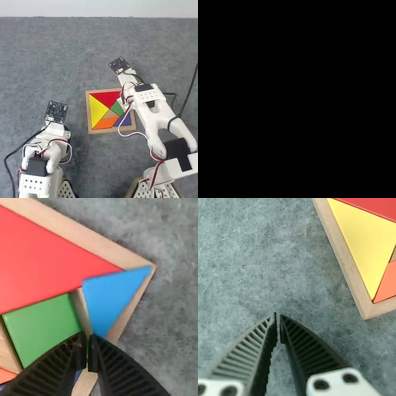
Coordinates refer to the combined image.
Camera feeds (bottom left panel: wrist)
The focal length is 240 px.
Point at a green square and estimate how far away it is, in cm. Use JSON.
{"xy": [39, 325], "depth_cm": 12.6}
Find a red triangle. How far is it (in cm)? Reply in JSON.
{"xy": [27, 260], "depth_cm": 12.0}
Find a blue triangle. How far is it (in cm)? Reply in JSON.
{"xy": [111, 296], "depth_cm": 12.6}
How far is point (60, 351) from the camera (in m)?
0.107
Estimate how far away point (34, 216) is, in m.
0.117
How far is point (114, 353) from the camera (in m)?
0.109
